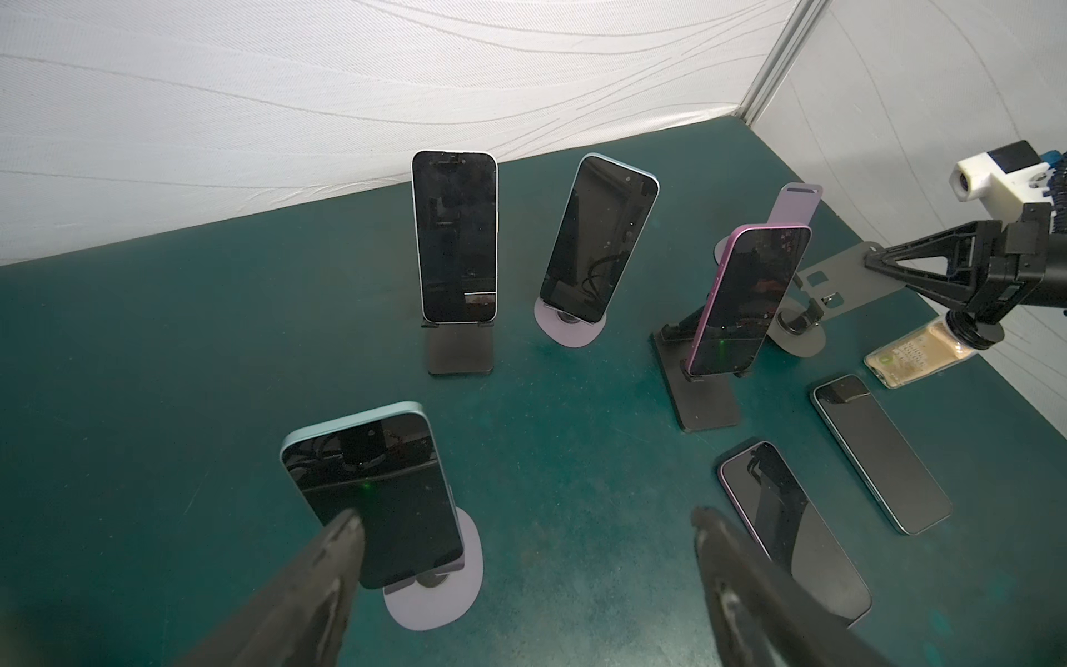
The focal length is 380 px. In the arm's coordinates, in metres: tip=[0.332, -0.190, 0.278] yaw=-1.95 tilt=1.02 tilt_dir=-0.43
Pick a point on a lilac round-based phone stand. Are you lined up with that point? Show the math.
Lilac round-based phone stand: pixel (439, 601)
Going straight down, the gripper lands at: (494, 558)
Error right in the picture ≈ -0.044 m
Error up in the picture ≈ -0.027 m
Picture right, in the arm's axes = (cos(yaw), sin(yaw)) = (cos(-1.95), sin(-1.95)) = (-0.370, -0.929)
Picture up, in the arm's axes = (-sin(yaw), cos(yaw)) = (0.929, -0.370)
Move = error right · picture right + error up · picture up = -0.044 · (-0.370, -0.929) + (-0.027) · (0.929, -0.370) = (-0.009, 0.051) m
Target = tip + move = (0.332, -0.190) + (-0.009, 0.051) = (0.323, -0.139) m
Distance to move = √((-0.009)² + 0.051²) = 0.052 m
Lined up (within 0.02 m)? 0.052 ≥ 0.02, so no
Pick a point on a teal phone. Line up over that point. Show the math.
Teal phone: pixel (370, 491)
Going straight down, the gripper lands at: (494, 558)
Error right in the picture ≈ -0.074 m
Error up in the picture ≈ 0.029 m
Picture right, in the arm's axes = (cos(yaw), sin(yaw)) = (cos(-1.95), sin(-1.95)) = (-0.370, -0.929)
Picture up, in the arm's axes = (-sin(yaw), cos(yaw)) = (0.929, -0.370)
Move = error right · picture right + error up · picture up = -0.074 · (-0.370, -0.929) + 0.029 · (0.929, -0.370) = (0.054, 0.058) m
Target = tip + move = (0.332, -0.190) + (0.054, 0.058) = (0.386, -0.132) m
Distance to move = √(0.054² + 0.058²) = 0.079 m
Lined up before moving (within 0.02 m)? 0.079 ≥ 0.02, so no
